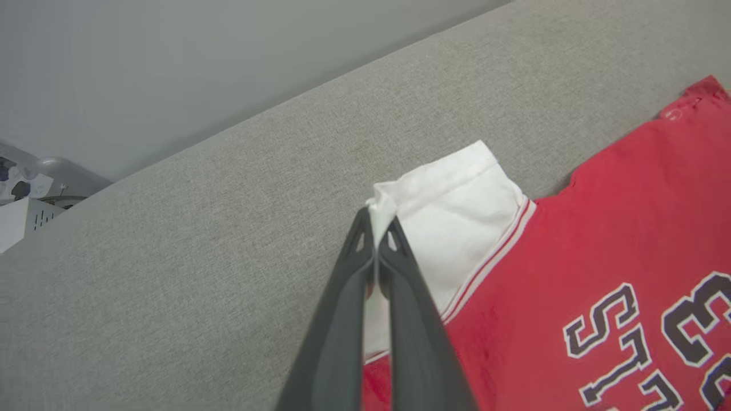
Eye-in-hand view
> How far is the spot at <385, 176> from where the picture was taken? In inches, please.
The depth is 9.5 in.
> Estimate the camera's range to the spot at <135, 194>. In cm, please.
Close to 26.2 cm.
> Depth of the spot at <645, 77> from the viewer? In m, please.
The depth is 0.272 m.
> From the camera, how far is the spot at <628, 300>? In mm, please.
Roughly 194 mm.
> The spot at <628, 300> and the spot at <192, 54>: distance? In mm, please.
Close to 562 mm.
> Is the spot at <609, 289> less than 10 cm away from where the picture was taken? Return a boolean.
False
